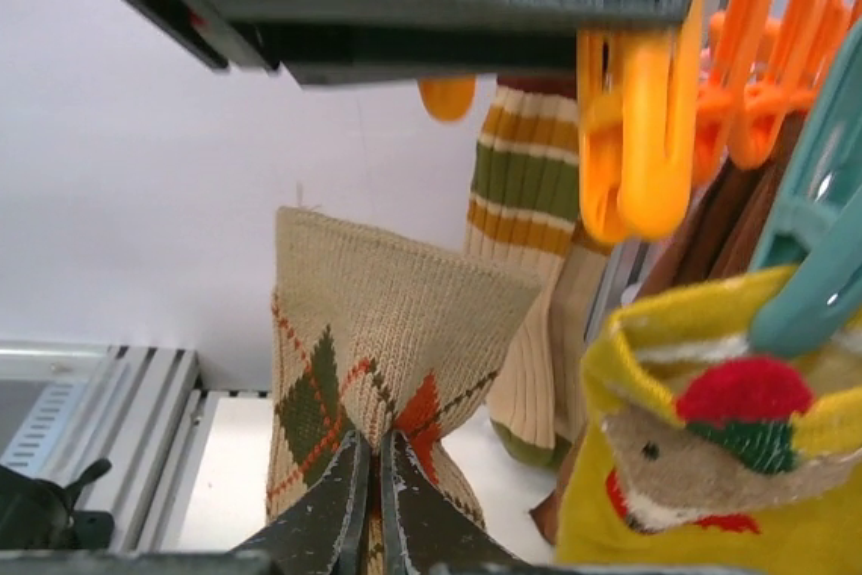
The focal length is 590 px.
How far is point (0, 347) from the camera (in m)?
0.599
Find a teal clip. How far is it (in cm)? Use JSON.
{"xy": [821, 226], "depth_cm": 10.4}
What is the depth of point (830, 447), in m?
0.105
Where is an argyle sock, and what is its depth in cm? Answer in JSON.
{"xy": [390, 341], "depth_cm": 13.1}
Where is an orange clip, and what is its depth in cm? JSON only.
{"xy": [637, 76], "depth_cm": 10.3}
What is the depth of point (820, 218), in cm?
10.4
